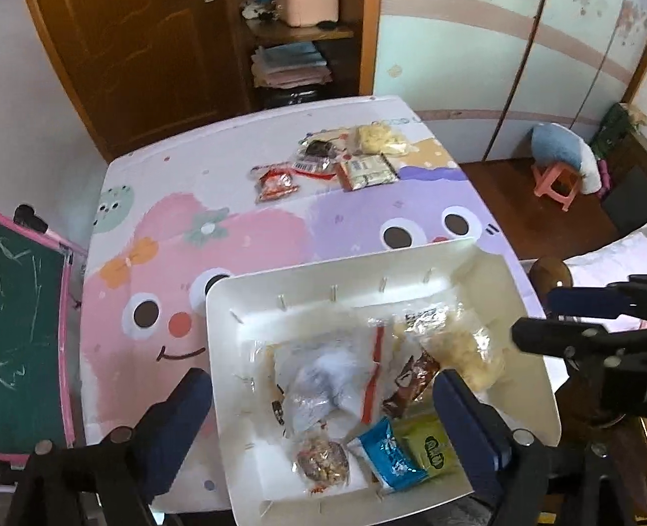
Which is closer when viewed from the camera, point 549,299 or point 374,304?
point 549,299

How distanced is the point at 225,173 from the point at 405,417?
1.451 ft

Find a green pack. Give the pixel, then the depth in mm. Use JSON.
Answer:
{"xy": [429, 448], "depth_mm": 246}

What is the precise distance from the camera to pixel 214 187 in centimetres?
46.2

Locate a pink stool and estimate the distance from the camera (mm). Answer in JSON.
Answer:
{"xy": [557, 184], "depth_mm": 1365}

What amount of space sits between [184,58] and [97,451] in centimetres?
153.0

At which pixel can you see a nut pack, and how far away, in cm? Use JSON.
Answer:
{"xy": [323, 465], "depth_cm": 24.1}

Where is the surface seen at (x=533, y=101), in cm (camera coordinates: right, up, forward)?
(105.5, 84.6, 111.8)

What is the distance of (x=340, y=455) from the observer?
9.91 inches

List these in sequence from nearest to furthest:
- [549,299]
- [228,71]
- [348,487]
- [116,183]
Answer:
[549,299], [348,487], [116,183], [228,71]

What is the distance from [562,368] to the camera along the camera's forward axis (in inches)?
12.00

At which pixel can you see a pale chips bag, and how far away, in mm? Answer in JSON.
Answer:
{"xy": [470, 351], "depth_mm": 265}

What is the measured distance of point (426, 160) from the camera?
0.490m

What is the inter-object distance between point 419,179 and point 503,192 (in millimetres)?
1239

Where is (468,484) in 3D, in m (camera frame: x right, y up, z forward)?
(0.131, -0.193, 0.197)

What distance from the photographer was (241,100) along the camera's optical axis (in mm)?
1373

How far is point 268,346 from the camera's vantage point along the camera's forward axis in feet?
1.068

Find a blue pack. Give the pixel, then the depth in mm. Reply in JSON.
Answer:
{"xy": [393, 456], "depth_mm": 242}

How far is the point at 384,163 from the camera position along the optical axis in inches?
18.44

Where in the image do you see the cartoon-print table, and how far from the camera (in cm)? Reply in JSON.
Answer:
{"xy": [220, 192], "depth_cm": 45.6}

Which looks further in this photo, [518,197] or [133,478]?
[518,197]

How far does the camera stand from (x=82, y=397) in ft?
0.956

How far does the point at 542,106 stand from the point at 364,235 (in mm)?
1562
